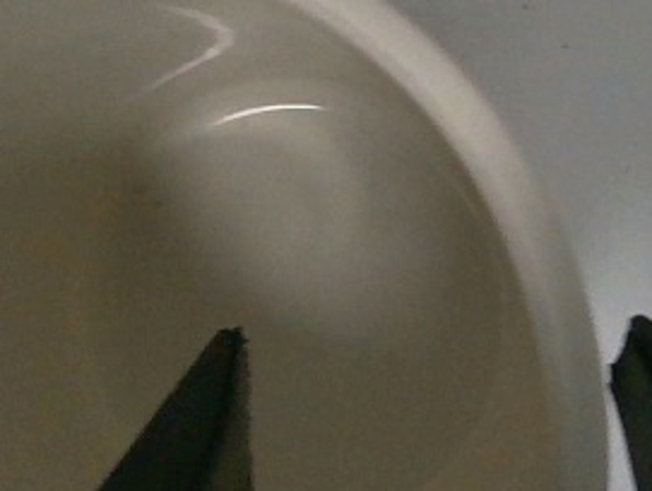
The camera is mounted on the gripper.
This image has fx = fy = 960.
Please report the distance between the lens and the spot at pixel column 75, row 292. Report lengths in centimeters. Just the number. 16.4
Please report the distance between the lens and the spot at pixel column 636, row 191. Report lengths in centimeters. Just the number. 15.9
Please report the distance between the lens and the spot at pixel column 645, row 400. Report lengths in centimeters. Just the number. 9.3
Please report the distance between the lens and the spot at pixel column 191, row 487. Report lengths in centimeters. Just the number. 7.8
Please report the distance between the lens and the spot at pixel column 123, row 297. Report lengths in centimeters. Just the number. 17.0
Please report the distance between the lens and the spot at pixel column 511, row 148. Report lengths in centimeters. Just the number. 8.0
